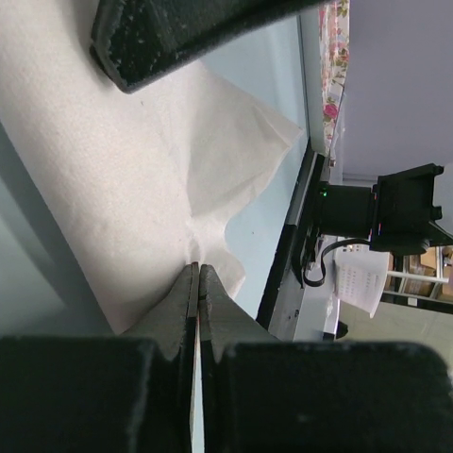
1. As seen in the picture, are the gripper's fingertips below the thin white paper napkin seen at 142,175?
yes
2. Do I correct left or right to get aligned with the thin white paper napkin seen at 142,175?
left
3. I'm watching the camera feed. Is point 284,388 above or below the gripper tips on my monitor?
below
